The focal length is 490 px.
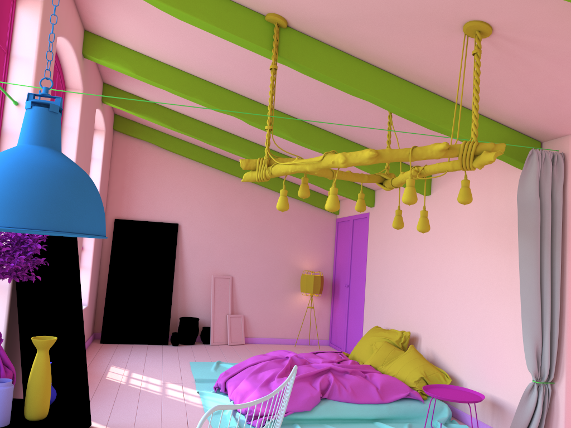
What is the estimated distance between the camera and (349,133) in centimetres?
613

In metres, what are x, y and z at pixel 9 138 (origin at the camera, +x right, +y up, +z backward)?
(-2.14, 0.63, -3.83)

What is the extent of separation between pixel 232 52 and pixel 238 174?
4716mm

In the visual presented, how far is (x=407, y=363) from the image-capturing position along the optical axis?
19.3 ft

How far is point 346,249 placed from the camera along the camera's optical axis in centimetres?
954

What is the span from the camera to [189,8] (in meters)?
3.95

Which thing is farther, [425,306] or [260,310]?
[260,310]

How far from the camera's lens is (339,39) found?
4.08m

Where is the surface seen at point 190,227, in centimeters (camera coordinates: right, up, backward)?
(-182, -14, -945)

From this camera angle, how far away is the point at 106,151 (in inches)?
333

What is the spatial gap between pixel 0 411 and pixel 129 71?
440 centimetres

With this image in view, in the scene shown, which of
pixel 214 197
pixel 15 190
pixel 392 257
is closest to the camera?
pixel 15 190

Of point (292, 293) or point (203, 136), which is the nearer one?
point (203, 136)

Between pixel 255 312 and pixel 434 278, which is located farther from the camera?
pixel 255 312

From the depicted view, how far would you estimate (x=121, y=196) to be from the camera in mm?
9188

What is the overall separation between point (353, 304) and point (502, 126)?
501 cm

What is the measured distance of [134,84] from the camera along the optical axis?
277 inches

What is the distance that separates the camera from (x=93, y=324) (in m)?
8.78

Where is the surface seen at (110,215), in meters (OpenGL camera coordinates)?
(-3.22, 0.07, -9.12)

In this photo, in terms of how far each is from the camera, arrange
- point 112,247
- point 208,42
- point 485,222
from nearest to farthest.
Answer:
point 208,42 < point 485,222 < point 112,247

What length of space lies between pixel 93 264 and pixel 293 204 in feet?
12.9

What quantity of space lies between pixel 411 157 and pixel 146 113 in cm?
533

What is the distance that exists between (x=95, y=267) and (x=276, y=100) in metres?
4.61
